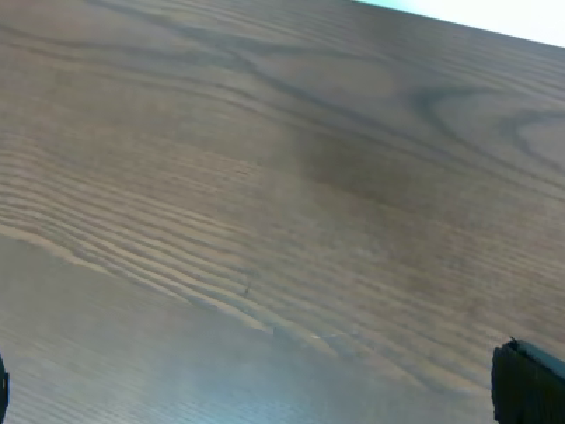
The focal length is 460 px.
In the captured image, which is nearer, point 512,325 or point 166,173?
point 512,325

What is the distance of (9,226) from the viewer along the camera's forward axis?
44.2 centimetres

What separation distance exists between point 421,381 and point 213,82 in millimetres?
348

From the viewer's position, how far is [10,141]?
471 mm

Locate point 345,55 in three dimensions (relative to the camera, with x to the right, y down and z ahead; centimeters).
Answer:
(6.5, -16.4, 47.6)

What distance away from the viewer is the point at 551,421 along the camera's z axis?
0.077m

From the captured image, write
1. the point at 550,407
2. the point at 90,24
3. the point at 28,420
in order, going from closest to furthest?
1. the point at 550,407
2. the point at 28,420
3. the point at 90,24

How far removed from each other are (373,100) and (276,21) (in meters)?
0.141

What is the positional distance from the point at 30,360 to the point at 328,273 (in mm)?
282

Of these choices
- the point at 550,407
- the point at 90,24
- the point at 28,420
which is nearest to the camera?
the point at 550,407

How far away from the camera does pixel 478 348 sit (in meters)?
0.386

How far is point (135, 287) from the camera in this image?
1.371 ft

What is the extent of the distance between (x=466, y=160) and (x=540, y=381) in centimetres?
38.6

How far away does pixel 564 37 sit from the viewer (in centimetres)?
44.6

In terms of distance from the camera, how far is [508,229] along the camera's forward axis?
0.414 m

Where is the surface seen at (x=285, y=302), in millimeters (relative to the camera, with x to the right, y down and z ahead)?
(2, 80, 406)

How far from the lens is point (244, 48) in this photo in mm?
487

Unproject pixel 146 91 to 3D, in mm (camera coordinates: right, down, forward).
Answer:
(-146, -128, 479)

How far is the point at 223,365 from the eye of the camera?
0.393m

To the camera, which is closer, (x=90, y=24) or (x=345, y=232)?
(x=345, y=232)

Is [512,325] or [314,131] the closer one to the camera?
[512,325]

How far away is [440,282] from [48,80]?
457mm

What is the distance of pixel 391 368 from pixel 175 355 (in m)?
0.185
